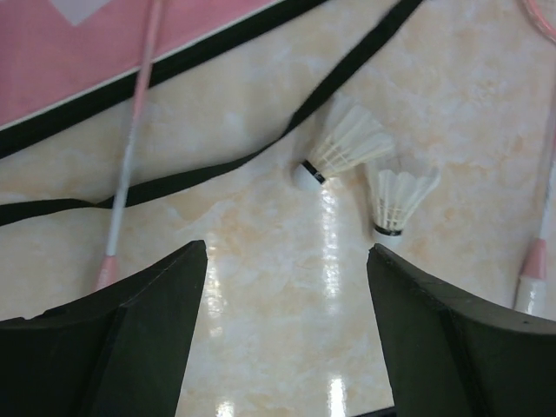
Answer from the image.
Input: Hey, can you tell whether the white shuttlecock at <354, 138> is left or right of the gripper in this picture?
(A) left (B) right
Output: (B)
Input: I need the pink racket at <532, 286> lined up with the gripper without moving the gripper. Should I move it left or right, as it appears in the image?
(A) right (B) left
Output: (B)
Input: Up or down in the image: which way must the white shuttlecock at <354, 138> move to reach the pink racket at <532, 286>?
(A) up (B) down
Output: (B)
